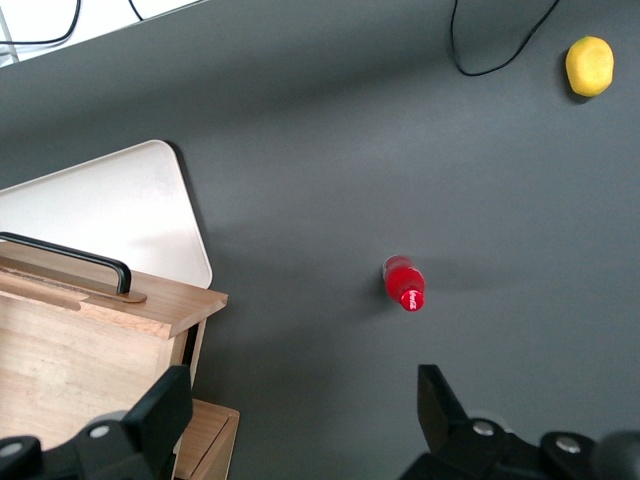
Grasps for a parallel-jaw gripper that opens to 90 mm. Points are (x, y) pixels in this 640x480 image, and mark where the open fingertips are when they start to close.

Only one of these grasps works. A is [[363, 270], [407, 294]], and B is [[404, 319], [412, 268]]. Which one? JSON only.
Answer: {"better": "B", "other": "finger_hits_object"}

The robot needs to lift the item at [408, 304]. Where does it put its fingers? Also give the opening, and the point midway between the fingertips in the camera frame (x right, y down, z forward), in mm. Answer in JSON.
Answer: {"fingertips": [[383, 291], [435, 289]], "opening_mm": 62, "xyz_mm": [103, 62, 473]}

